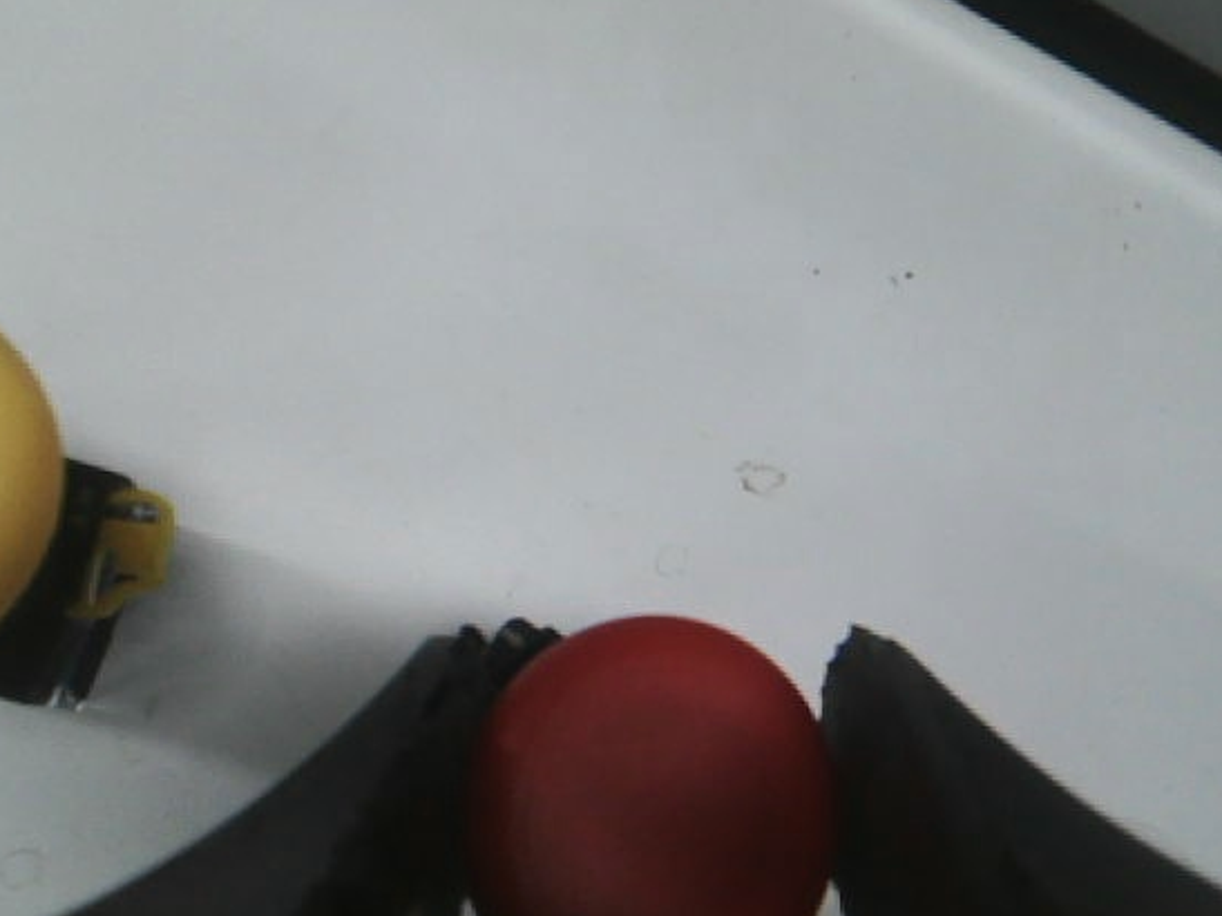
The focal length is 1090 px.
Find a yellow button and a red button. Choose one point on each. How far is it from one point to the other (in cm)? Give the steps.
Yellow button: pixel (1, 432), depth: about 9.6 cm
Red button: pixel (651, 841), depth: about 10.4 cm
Offset across the image: about 6.8 cm
Depth offset = 10.4 - 9.6 = 0.8 cm
Total distance = sqrt(offset across the image^2 + depth offset^2) = sqrt(6.8^2 + 0.8^2) = 6.8 cm
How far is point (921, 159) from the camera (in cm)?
22.6
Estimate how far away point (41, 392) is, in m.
0.101
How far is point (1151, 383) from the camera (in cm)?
23.1
